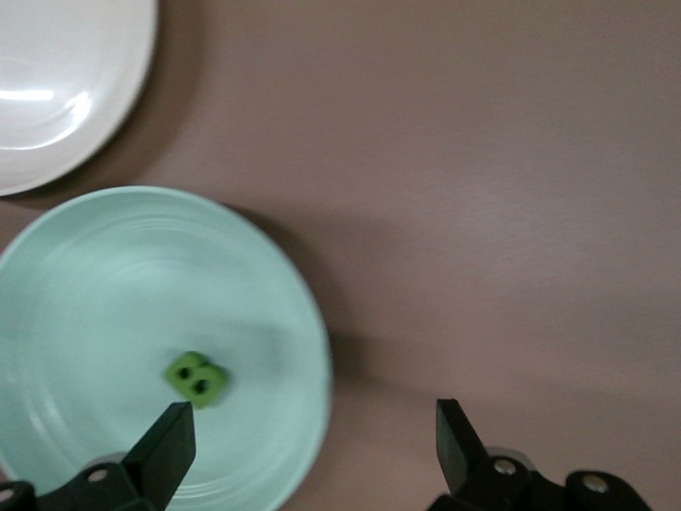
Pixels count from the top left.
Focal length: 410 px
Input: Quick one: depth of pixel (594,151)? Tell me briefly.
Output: Pixel (594,151) has a depth from the camera of 21.8 cm.
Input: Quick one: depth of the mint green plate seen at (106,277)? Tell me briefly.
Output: The mint green plate seen at (106,277) has a depth from the camera of 23.4 cm.
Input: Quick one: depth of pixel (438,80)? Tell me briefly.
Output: Pixel (438,80) has a depth from the camera of 22.1 cm.
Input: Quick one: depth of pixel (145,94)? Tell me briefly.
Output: Pixel (145,94) has a depth from the camera of 23.2 cm.
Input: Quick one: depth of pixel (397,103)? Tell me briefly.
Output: Pixel (397,103) has a depth from the camera of 22.3 cm.
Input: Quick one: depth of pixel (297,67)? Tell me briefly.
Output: Pixel (297,67) has a depth from the camera of 22.6 cm.
